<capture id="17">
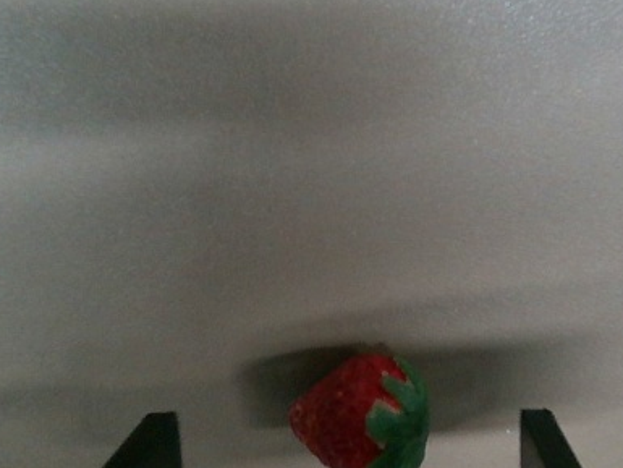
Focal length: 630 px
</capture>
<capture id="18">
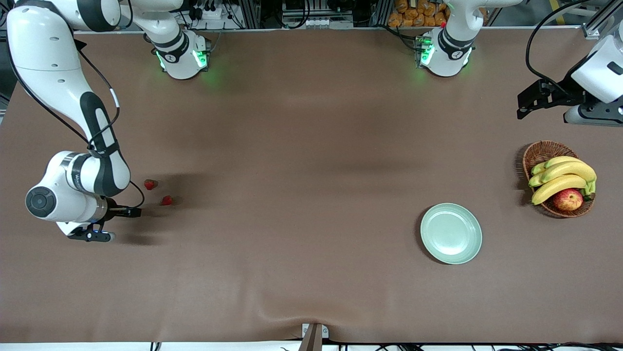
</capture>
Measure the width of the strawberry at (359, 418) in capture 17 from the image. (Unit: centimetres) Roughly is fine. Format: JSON {"estimate_cm": 3}
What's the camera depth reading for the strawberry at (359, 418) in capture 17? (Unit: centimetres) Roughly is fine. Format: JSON {"estimate_cm": 15}
